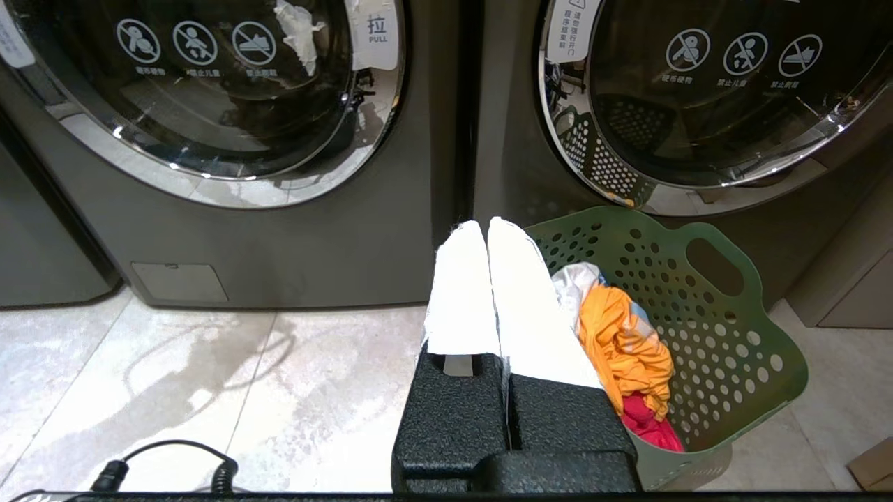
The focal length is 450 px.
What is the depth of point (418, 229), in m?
0.809
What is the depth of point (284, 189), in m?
0.722
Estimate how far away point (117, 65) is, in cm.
58.6
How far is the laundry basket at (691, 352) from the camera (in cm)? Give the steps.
Physical size ≈ 37.4 cm
Edge pixels: (626, 208), (732, 441)
Size in the image = √((732 - 626)² + (441 - 208)²) = 256 px
Depth = focal length · physical size / size in the image = 450 · 37.4 / 256 = 65.7 cm
